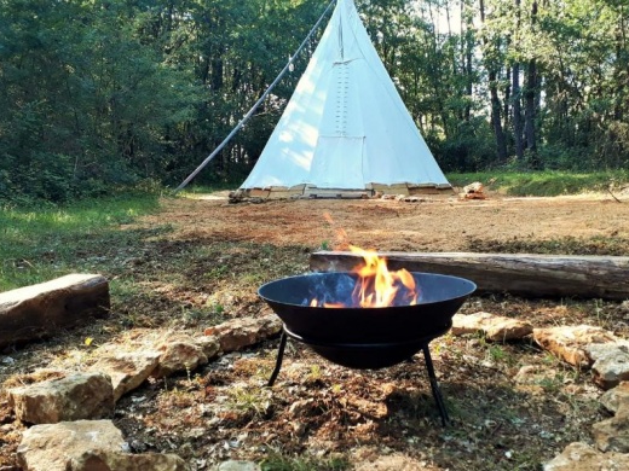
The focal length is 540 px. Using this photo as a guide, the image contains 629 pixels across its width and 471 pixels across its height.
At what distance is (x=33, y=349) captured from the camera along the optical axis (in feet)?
9.06

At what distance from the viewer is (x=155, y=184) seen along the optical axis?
13.1 m

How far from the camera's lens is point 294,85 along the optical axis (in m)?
22.0

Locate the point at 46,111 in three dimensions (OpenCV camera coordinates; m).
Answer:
(-5.18, -2.40, 10.82)

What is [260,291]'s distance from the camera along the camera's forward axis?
2017 millimetres

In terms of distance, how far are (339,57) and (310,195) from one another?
397 cm

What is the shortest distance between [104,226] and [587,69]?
49.9 ft

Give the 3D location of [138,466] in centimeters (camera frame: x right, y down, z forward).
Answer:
(-46, 61, 145)

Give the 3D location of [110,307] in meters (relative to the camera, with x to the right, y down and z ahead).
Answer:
(-1.22, 0.43, 3.34)

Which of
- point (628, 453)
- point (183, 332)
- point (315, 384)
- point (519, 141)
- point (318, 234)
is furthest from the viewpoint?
point (519, 141)

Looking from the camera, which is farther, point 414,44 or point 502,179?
point 414,44

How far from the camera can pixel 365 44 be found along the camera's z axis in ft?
44.6

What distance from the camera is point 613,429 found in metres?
1.66

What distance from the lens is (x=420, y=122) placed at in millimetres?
25992

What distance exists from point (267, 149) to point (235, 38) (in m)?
10.1

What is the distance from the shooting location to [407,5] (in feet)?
86.3

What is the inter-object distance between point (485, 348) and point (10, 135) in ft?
32.3

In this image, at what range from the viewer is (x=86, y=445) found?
159 cm

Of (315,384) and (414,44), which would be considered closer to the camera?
(315,384)

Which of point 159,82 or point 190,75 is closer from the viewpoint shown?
point 159,82

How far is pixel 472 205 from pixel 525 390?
7223mm

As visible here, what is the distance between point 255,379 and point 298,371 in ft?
0.59

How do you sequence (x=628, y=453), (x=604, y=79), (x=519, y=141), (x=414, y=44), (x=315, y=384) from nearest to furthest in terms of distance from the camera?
(x=628, y=453)
(x=315, y=384)
(x=604, y=79)
(x=519, y=141)
(x=414, y=44)
